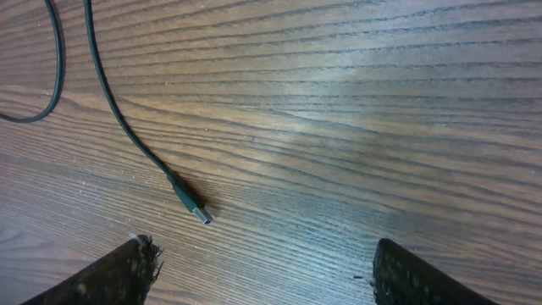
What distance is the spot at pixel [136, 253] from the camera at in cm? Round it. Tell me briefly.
It's roughly 8 centimeters from the lens.
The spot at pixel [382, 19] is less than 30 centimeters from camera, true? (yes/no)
yes
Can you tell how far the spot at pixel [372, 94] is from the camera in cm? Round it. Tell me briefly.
Approximately 16 centimeters.
